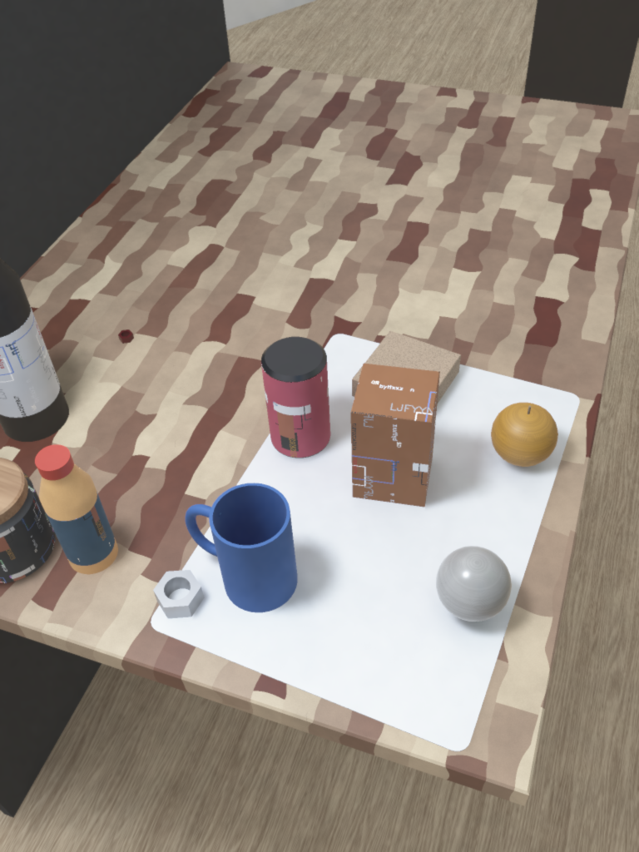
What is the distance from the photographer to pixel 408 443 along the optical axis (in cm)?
77.8

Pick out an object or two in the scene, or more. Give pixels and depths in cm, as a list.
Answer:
- nut (174, 584): 78.3 cm
- mug (250, 566): 71.3 cm

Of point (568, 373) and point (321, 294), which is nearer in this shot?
point (568, 373)

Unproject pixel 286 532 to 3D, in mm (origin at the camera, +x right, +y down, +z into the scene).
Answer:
(-28, 91, 711)

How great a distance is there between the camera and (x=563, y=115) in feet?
4.54

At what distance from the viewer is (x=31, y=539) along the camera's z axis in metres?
0.78

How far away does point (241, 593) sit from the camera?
0.75 m

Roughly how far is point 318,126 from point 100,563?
0.90 metres

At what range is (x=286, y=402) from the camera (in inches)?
32.67

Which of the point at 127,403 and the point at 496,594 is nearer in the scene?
the point at 496,594

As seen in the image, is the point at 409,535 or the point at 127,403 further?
the point at 127,403

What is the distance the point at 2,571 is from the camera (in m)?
0.78

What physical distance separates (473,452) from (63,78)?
29.87 inches

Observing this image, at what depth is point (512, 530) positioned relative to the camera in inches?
32.31

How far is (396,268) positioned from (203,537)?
50.9 centimetres

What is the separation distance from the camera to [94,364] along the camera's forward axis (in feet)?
3.33

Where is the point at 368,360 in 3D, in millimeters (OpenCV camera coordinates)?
(56, -75, 955)

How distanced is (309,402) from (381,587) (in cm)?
19.5
